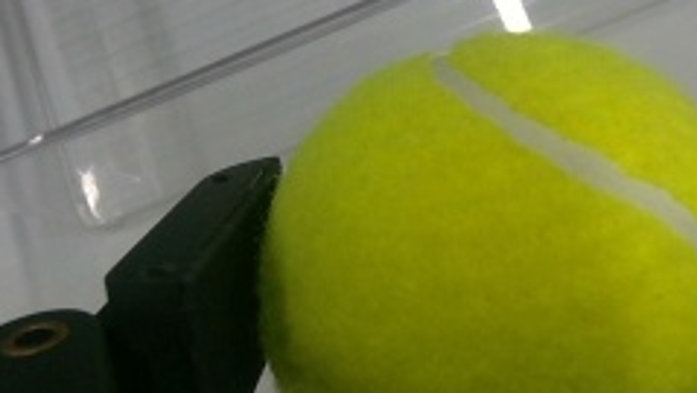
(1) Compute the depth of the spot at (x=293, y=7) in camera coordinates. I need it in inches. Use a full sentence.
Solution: The range from the camera to the spot at (x=293, y=7) is 9.5 in.
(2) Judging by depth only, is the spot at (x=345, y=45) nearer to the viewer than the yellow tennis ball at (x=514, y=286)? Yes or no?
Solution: no
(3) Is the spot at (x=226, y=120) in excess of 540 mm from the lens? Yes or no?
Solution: no
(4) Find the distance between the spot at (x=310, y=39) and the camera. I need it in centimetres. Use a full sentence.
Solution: The spot at (x=310, y=39) appears at a camera distance of 23.6 cm.
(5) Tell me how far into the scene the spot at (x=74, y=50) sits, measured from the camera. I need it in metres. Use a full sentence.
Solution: From the viewpoint of this photo, the spot at (x=74, y=50) is 0.256 m away.
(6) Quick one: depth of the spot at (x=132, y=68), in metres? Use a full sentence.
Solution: In this image, the depth of the spot at (x=132, y=68) is roughly 0.249 m.
